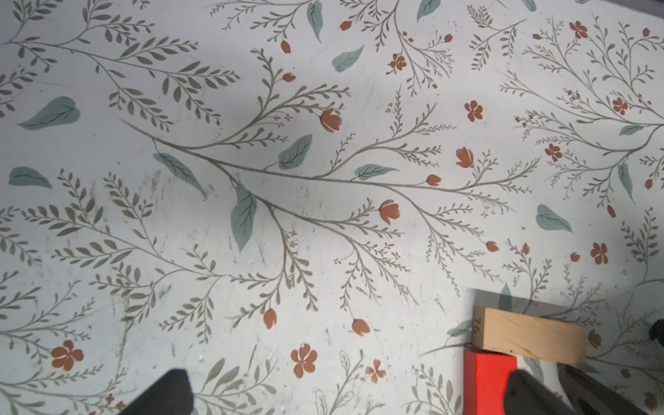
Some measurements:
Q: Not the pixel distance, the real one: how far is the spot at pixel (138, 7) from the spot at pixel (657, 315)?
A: About 0.440 metres
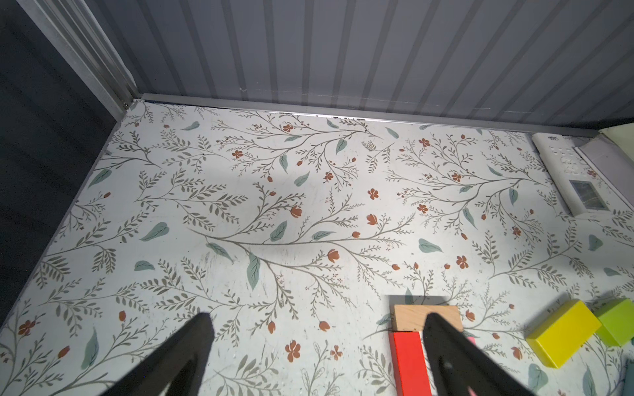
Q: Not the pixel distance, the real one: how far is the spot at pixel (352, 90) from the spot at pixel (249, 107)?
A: About 0.190 metres
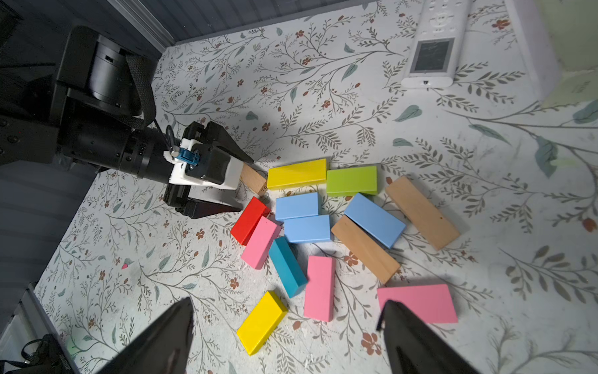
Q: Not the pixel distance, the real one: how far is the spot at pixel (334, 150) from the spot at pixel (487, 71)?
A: About 0.194 metres
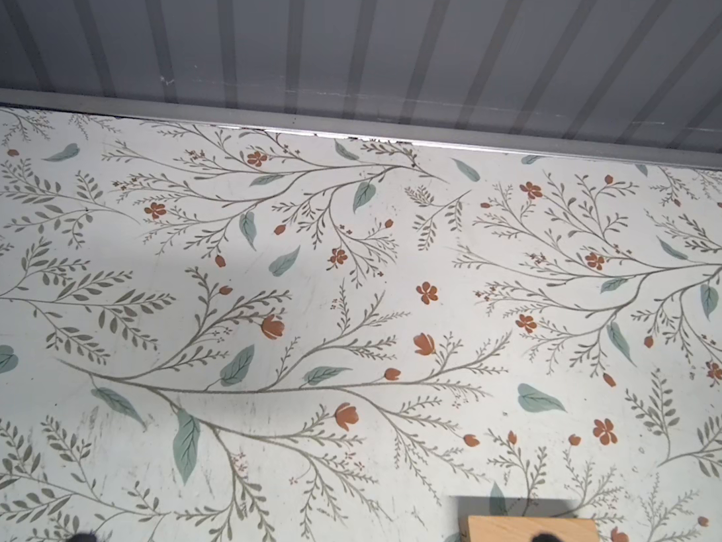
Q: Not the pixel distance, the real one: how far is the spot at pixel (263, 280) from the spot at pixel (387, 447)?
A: About 0.136 metres
